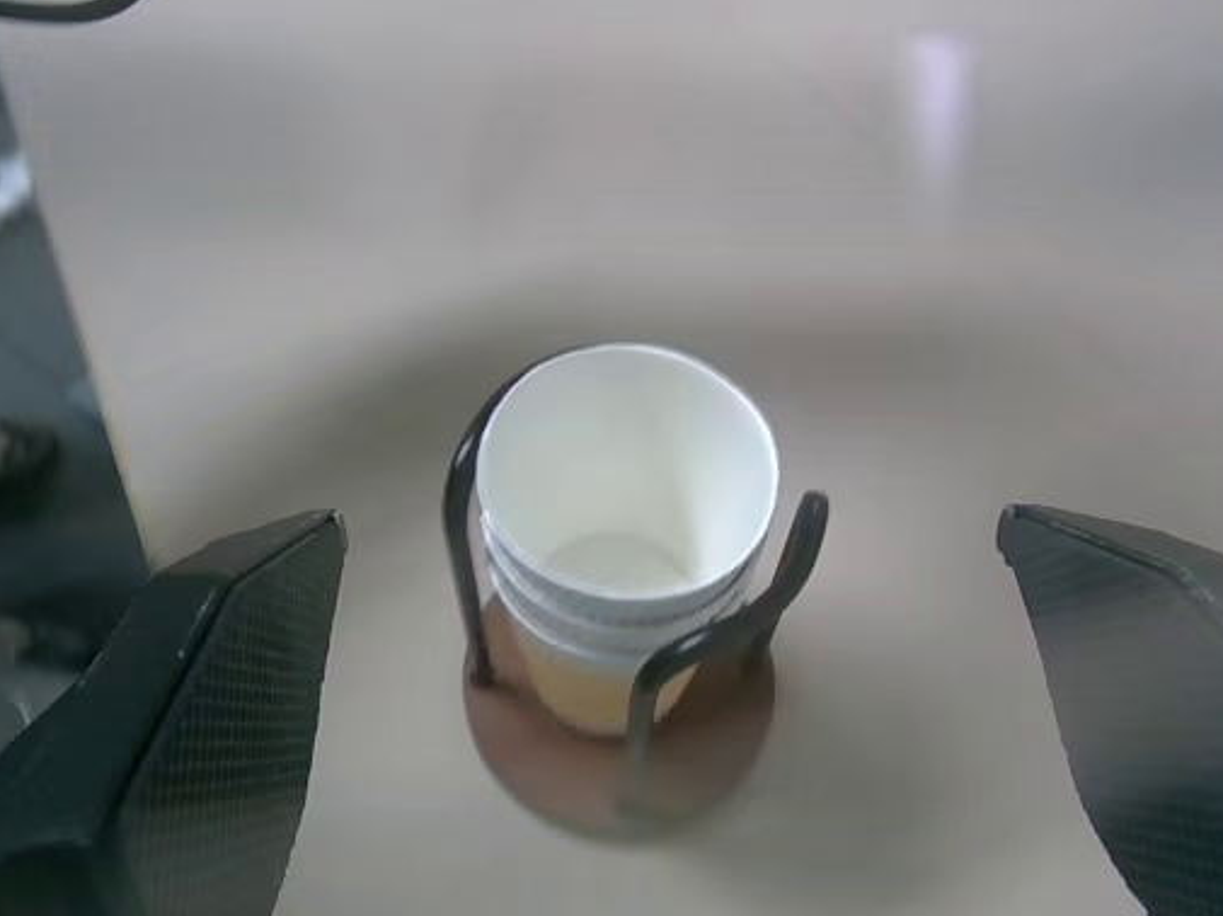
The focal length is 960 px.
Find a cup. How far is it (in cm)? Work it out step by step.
Location: (626, 461)
Opposite edges: (512, 619), (730, 383)
Apparent size = sqrt((730 - 512)^2 + (619 - 383)^2) = 321 px
Physical size ≈ 8.3 cm
Distance = focal length * physical size / apparent size = 960 * 8.3 / 321 = 24.8 cm
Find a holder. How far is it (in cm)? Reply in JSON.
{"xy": [582, 783], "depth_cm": 30.0}
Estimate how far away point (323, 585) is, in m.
0.096
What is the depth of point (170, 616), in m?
0.072
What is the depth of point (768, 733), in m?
0.311
